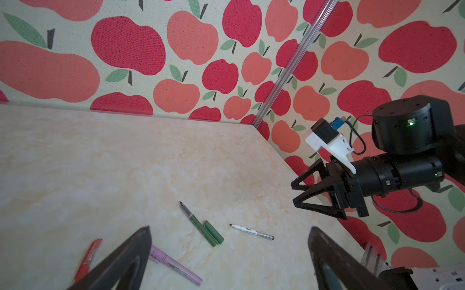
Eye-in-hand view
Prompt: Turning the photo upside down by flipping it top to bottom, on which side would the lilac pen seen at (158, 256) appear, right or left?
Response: left

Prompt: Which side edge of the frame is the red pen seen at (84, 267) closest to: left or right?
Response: left

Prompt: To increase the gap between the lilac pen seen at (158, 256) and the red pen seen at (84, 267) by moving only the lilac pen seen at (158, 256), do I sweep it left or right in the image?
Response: right

